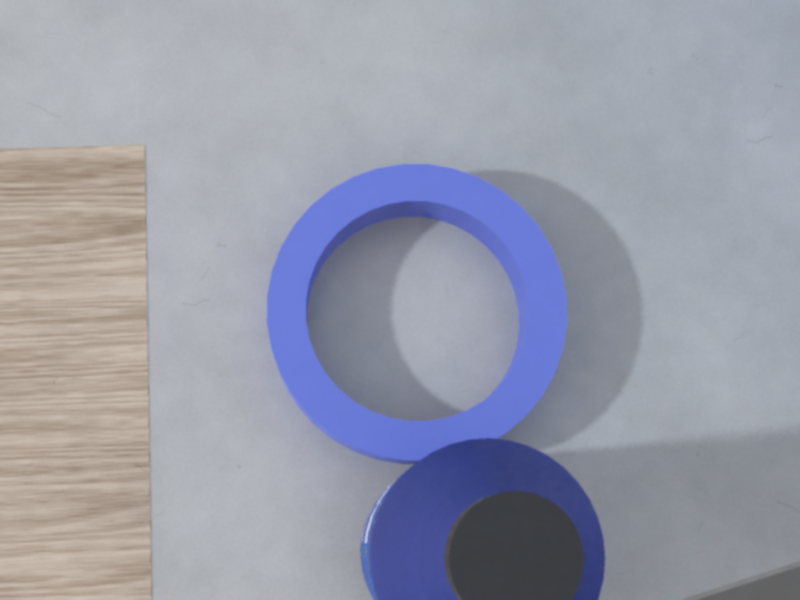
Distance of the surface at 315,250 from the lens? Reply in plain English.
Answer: I'd say 46.5 cm.
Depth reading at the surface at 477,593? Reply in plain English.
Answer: Approximately 30.0 cm.
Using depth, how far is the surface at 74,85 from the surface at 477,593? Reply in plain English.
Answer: Close to 27.7 cm.
